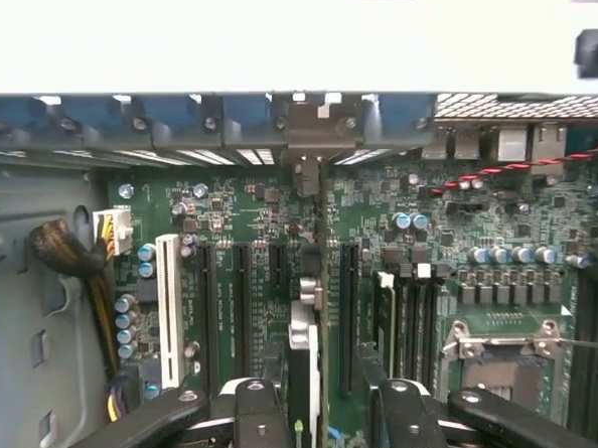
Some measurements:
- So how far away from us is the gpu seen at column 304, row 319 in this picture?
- 16.4cm.
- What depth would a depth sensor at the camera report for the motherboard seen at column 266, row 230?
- 22.7cm.
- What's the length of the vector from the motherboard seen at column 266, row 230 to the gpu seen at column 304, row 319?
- 7.6cm.
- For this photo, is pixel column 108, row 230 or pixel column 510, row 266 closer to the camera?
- Pixel column 108, row 230.
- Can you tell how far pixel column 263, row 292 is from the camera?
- 23.0cm.
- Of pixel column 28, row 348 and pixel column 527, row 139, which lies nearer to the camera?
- Pixel column 28, row 348.
